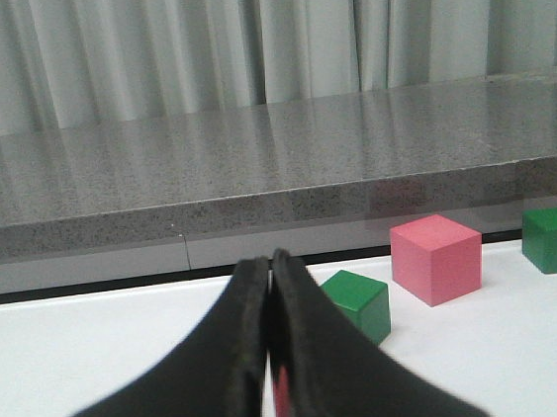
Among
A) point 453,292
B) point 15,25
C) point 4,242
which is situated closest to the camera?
point 453,292

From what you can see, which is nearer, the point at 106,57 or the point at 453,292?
the point at 453,292

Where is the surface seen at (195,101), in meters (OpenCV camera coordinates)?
(-0.196, -0.253, 1.128)

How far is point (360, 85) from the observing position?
1.15 meters

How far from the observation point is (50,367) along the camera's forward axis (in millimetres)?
455

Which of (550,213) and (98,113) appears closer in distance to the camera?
(550,213)

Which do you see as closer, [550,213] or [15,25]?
[550,213]

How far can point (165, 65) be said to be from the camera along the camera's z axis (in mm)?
1115

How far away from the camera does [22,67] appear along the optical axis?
109.5 cm

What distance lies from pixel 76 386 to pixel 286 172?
1.038 feet

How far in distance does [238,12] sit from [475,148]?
26.65 inches

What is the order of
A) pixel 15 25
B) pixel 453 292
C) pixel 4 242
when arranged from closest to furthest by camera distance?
pixel 453 292
pixel 4 242
pixel 15 25

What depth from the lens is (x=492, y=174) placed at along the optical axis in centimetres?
53.7

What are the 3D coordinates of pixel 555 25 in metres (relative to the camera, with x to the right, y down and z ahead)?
(0.635, -0.421, 1.110)

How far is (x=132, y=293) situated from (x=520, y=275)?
0.42 meters

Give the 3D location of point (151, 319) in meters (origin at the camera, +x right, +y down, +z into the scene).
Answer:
(-0.130, 0.114, 0.506)

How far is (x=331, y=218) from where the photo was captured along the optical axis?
552 mm

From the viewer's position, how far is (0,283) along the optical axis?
57.2 centimetres

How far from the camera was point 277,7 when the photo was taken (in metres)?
1.07

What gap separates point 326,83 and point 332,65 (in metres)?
0.04

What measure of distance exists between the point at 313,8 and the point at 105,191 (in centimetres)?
69.4

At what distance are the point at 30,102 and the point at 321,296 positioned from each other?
1.21 m

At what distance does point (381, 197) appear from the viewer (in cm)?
54.3
